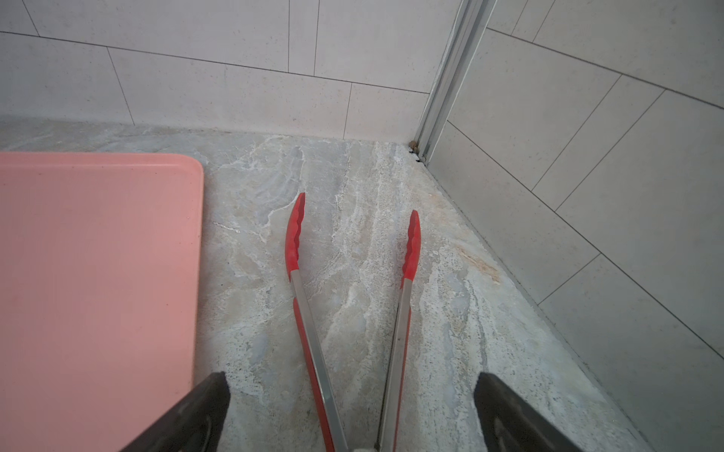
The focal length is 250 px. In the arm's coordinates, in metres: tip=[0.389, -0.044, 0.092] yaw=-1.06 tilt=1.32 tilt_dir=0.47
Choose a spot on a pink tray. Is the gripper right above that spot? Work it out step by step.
Pink tray: pixel (102, 215)
Spot straight below the gripper: (325, 443)
Error right in the image ≈ -0.200 m
Error up in the image ≈ 0.142 m
Image right, in the arm's axes = (cos(yaw), sin(yaw)) = (cos(-1.06), sin(-1.06)) = (0.489, -0.872)
Image up, in the arm's axes = (-sin(yaw), cos(yaw)) = (0.872, 0.489)
Move = error right × image right + error up × image up = -0.200 × (0.489, -0.872) + 0.142 × (0.872, 0.489) = (0.026, 0.244) m
New position = tip + move = (0.389, -0.044) + (0.026, 0.244) = (0.415, 0.200) m
Length of the move = √(0.026² + 0.244²) = 0.245 m
Lined up (within 0.02 m)? 0.245 ≥ 0.02, so no
